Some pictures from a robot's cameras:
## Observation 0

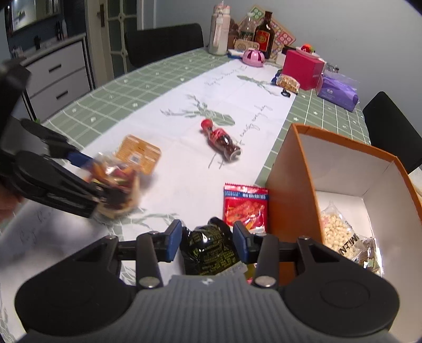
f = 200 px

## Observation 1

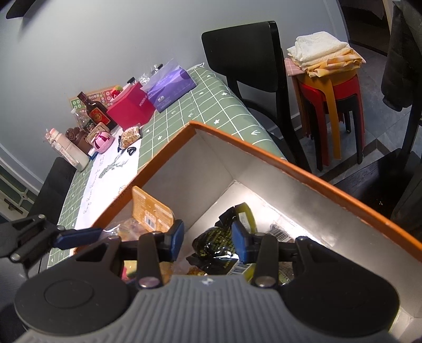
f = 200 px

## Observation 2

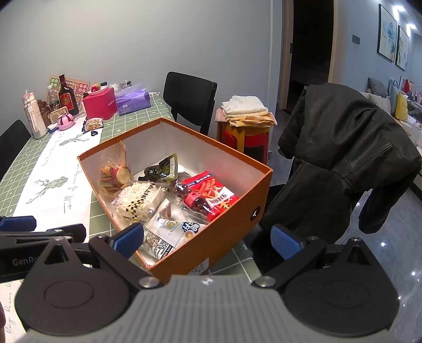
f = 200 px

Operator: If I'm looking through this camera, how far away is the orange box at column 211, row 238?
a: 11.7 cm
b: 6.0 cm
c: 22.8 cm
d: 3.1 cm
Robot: c
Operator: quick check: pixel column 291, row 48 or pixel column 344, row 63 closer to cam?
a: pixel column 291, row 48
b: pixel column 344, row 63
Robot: b
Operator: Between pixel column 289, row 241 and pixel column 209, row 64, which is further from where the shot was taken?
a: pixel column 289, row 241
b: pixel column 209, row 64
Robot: b
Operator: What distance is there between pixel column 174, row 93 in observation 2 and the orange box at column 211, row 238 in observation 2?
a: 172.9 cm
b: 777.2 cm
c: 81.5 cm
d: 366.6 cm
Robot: c
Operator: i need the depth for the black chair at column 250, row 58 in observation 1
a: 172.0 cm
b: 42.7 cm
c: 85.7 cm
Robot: b
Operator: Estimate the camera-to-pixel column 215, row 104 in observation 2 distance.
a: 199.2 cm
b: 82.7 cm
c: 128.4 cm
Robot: c
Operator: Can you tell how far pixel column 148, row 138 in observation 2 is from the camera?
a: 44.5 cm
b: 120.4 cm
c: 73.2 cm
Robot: a
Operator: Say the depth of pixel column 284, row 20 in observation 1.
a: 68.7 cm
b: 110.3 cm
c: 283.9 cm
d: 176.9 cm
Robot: a
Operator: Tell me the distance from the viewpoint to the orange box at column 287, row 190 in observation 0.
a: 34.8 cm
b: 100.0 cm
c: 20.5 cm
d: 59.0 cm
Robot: c
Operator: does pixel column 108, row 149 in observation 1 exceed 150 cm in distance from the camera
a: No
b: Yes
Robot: a
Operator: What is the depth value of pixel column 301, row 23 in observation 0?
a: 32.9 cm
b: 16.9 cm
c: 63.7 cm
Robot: c
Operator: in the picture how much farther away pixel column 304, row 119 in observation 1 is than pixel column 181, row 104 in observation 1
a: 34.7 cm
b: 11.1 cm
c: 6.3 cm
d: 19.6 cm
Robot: a
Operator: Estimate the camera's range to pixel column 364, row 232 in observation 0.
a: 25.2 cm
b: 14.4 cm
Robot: a
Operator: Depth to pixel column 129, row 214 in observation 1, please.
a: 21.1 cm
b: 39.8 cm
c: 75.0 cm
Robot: a
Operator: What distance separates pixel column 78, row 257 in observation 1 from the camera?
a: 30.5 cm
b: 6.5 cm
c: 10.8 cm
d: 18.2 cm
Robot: b
